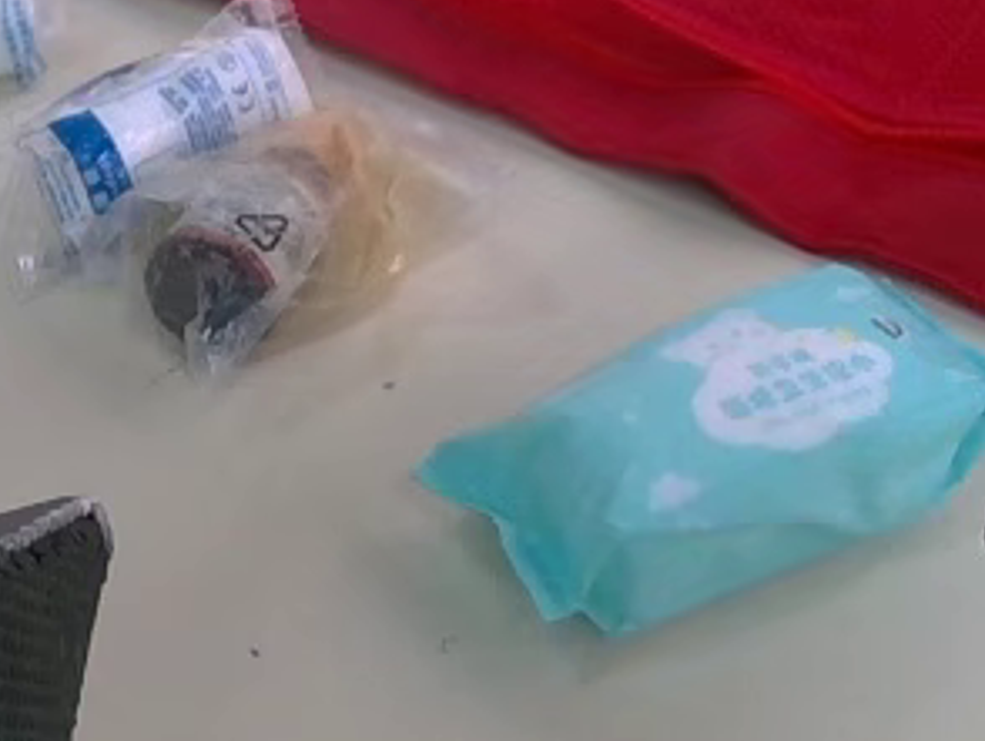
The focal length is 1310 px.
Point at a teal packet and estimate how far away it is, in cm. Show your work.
Location: (805, 417)
Endpoints: (681, 324), (780, 570)
Apparent span = √((780 − 681)² + (570 − 324)²) = 265 px
Real span ≈ 4.8 cm
Distance = focal length × real span / apparent span = 1310 × 4.8 / 265 = 23.7 cm
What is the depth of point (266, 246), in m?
0.253
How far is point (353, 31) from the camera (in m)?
0.340
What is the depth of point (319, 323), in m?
0.262
